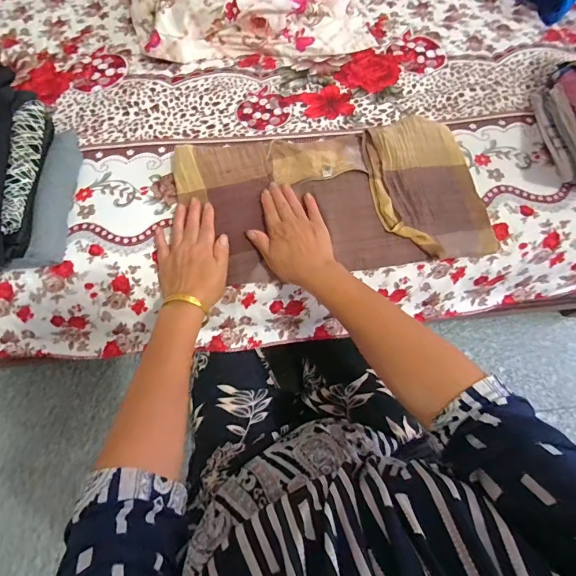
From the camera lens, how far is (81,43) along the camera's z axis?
0.598 metres

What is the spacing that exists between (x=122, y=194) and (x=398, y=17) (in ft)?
2.026

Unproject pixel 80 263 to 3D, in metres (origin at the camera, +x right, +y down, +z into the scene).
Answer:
(-0.271, -0.034, 0.454)

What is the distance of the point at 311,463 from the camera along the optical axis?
432mm

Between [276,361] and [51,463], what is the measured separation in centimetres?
61.1

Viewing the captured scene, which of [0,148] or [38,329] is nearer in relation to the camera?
[0,148]

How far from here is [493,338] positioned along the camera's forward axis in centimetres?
95.0

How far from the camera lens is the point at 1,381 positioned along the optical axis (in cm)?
85.3

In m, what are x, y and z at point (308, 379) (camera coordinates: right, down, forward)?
(0.027, 0.128, 0.540)

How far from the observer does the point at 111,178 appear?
1.643 ft

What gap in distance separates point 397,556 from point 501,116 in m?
0.608

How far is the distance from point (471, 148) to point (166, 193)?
1.497 ft

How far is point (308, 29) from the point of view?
0.617 meters

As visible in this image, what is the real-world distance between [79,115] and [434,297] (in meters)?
0.609

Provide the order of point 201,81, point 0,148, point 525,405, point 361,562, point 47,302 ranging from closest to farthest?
point 361,562 < point 525,405 < point 0,148 < point 47,302 < point 201,81

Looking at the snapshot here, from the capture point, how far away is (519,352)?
3.090 ft

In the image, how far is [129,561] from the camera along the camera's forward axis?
24.7cm

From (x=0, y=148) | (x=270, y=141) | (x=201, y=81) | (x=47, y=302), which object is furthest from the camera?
(x=201, y=81)

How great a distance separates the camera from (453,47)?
0.630 m

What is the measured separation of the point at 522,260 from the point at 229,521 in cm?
49.5

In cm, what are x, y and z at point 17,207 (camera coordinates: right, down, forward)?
(-31.7, -9.5, 39.9)

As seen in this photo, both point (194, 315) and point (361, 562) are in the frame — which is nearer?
point (361, 562)

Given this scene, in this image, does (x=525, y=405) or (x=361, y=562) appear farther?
(x=525, y=405)
